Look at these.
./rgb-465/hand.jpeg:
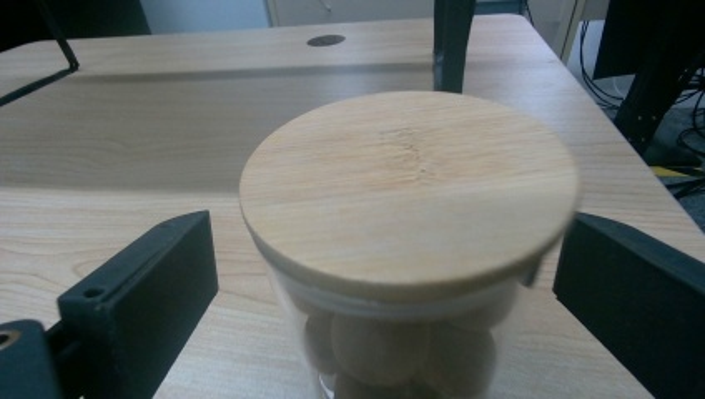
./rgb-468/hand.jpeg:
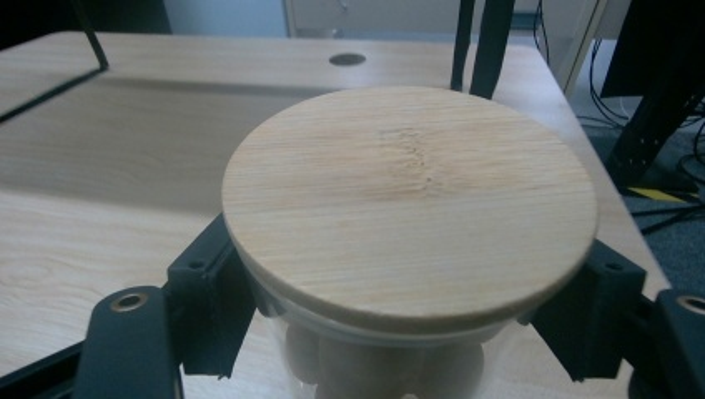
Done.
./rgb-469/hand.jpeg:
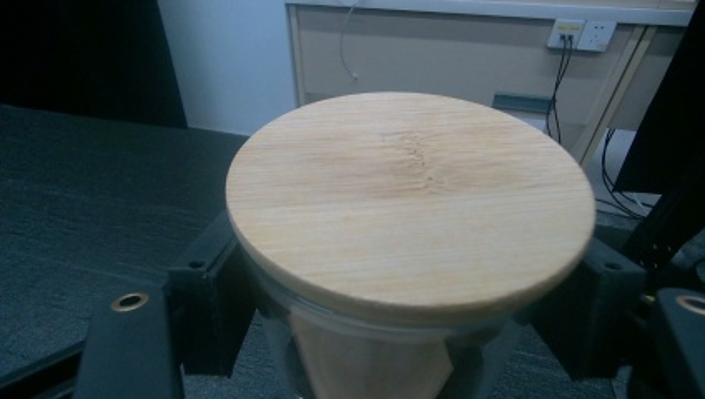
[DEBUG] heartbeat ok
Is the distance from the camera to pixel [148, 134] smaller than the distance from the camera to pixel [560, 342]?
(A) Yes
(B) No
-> B
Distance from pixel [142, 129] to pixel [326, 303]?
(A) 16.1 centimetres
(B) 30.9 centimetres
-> B
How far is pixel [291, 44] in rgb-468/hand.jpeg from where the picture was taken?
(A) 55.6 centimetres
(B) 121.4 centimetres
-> A
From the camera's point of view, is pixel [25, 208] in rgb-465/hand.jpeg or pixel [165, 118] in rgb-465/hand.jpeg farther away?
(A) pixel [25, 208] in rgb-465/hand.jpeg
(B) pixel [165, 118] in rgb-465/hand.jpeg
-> B
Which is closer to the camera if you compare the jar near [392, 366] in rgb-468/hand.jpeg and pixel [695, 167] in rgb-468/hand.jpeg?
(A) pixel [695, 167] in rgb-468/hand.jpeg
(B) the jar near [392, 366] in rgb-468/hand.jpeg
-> B
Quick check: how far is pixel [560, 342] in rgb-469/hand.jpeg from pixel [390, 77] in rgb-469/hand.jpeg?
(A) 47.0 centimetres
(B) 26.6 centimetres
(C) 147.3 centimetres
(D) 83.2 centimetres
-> C
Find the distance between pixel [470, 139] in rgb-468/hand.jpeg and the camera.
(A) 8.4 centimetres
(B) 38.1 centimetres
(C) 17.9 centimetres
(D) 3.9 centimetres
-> A
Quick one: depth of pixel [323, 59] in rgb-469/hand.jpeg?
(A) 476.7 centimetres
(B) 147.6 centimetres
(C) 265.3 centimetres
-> B
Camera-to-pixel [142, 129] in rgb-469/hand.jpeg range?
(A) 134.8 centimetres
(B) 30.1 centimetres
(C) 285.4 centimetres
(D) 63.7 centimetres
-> B
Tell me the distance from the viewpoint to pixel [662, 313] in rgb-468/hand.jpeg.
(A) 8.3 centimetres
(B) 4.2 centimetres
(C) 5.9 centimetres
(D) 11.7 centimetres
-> C
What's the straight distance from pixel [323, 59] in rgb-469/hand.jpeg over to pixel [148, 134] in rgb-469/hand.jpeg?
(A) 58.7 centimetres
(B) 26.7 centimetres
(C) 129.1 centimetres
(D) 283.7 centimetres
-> C
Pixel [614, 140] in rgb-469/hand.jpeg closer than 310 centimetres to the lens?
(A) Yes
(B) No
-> A
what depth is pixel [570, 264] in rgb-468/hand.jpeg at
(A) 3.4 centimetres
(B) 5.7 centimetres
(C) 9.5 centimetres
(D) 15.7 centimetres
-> B
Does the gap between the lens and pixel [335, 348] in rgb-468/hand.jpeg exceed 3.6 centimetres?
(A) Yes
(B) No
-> A
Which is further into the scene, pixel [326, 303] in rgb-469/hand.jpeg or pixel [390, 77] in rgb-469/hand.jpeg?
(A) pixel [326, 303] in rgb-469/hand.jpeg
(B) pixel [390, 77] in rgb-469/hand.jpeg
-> B
